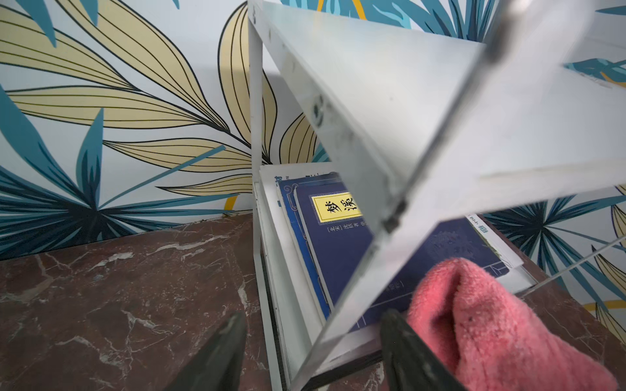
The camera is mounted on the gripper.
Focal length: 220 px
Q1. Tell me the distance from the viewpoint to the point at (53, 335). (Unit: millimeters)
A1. 282 mm

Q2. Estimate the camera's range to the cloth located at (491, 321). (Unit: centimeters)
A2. 12.0 cm

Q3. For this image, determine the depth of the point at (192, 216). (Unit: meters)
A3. 0.441 m

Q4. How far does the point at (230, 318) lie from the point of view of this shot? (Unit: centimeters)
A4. 8.5 cm

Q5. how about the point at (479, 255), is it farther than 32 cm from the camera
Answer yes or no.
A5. no

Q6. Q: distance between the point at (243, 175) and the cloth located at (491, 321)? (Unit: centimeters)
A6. 40.4 cm

